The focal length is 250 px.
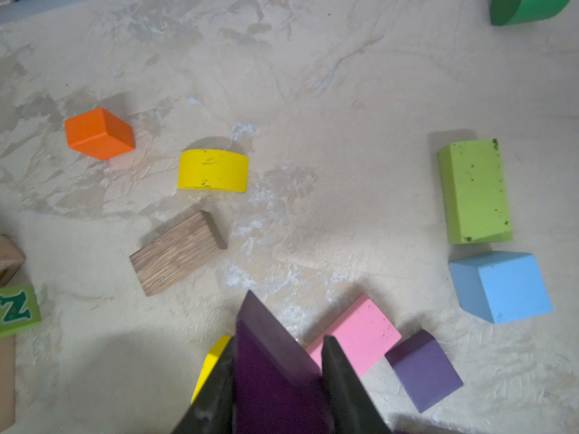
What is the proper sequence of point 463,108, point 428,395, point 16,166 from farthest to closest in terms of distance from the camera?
point 16,166, point 463,108, point 428,395

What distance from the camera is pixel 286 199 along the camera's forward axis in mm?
185

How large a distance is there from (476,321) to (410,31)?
0.20 meters

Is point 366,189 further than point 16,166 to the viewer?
No

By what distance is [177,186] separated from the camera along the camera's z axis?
0.19 m

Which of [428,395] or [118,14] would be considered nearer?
[428,395]

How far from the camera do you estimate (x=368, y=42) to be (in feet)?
0.63

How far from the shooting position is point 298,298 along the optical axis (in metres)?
0.18

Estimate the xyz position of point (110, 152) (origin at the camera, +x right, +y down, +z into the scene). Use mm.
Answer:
(-139, -46, 190)

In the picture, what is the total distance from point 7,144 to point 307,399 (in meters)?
0.30

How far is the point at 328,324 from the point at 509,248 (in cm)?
12.9

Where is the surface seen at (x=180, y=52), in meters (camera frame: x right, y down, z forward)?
(-0.090, -0.126, 0.202)

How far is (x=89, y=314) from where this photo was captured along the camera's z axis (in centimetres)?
18.8

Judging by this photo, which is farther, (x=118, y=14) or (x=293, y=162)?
(x=118, y=14)

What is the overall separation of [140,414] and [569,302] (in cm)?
29.6

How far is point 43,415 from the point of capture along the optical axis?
0.605 feet

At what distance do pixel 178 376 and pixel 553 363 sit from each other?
245 mm

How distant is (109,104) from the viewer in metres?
0.20

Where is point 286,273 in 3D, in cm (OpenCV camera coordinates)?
(-0.2, 3.7, 18.0)

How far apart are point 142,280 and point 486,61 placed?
0.933 feet

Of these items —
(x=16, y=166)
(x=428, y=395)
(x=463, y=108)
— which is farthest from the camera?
(x=16, y=166)

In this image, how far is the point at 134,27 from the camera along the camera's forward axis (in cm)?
20.8

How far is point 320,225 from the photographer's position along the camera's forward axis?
181 mm
